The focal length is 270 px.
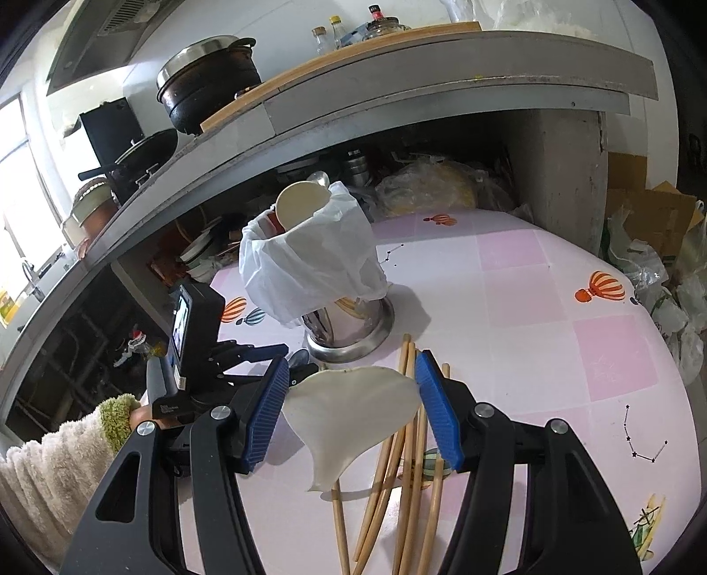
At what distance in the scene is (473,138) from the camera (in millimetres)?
644

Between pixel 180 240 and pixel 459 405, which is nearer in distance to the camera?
pixel 459 405

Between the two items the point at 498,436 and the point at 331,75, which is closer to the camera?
the point at 498,436

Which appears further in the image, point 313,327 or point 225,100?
point 225,100

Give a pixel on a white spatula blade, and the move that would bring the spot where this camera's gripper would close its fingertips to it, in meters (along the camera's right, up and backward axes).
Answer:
(353,420), offset (0.000, -0.025, 0.009)

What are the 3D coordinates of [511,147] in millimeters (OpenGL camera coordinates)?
(353, 315, -456)

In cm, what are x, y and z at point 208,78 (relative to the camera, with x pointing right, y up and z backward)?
(-33.2, 49.9, -42.1)

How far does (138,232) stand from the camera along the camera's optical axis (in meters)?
0.597

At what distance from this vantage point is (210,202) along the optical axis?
1.144 metres

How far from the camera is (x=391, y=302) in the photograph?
0.346 metres

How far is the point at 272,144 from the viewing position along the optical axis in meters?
0.342

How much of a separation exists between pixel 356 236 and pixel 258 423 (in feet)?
0.596

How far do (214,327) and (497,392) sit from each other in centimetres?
25.0

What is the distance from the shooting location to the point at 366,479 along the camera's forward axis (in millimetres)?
194

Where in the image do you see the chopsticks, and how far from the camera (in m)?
(407,472), 0.183 m

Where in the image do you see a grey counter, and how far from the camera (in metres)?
(398, 88), 0.254 metres

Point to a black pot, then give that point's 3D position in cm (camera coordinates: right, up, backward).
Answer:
[207, 84], at (-33.5, 48.6, -42.9)

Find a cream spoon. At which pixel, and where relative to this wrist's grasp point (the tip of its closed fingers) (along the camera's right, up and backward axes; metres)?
[300,207], offset (-0.046, 0.113, -0.106)

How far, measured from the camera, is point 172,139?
699 mm

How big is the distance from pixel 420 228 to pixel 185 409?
0.425 meters

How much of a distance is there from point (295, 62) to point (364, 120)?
63.9 centimetres

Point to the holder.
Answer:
(348, 327)

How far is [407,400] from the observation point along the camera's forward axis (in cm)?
12.2
